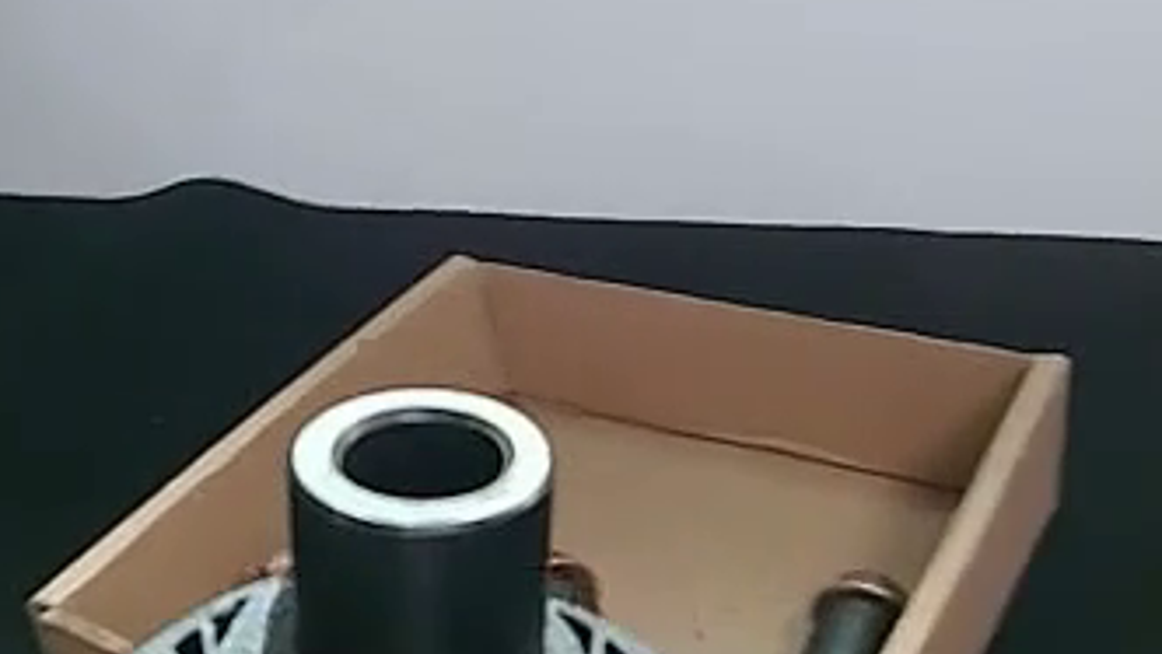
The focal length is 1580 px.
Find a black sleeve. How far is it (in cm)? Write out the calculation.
Position in the image: (418, 610)
Endpoints: (295, 647), (540, 647)
Apparent size = 540 - 295 = 245 px
Actual size: about 1.9 cm
Depth = focal length * actual size / apparent size = 1580 * 1.9 / 245 = 12.3 cm
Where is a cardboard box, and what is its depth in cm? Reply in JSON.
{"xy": [967, 512], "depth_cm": 29.9}
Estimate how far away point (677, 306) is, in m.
0.369
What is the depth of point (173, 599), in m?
0.325
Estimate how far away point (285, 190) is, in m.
0.538
